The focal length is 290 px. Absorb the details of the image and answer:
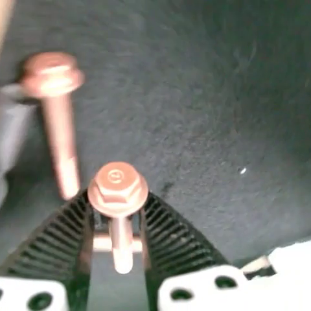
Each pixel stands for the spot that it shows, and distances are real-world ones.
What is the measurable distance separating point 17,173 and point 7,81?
0.158ft

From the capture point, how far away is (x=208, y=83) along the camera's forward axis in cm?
14.0

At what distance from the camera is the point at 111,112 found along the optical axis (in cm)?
13.6

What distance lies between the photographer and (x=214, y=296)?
75 millimetres

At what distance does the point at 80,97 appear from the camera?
12.8cm

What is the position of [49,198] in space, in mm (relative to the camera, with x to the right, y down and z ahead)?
(-57, 23, 158)

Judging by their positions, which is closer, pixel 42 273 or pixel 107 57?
pixel 42 273

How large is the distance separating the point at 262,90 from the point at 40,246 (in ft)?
0.41

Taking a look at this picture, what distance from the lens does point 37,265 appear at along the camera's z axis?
0.08 m

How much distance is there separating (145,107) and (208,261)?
0.253 ft

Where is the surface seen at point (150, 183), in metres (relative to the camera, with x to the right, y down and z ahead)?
(-0.003, 0.016, 0.170)

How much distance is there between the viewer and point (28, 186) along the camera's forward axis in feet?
0.49

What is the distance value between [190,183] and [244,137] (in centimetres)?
4.2

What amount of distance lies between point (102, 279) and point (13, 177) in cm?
11.3

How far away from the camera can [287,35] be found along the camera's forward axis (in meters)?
0.14

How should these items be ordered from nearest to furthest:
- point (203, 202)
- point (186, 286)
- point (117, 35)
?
point (186, 286), point (117, 35), point (203, 202)

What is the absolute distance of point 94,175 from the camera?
0.16 meters

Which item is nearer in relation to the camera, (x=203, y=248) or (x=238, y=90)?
(x=203, y=248)

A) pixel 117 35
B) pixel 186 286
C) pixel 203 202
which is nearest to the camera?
pixel 186 286

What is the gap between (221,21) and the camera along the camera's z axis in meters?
0.12

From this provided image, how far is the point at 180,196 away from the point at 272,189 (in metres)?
0.07

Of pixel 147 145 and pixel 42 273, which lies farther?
pixel 147 145

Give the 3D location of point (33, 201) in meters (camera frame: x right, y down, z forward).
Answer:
(-0.065, 0.025, 0.156)
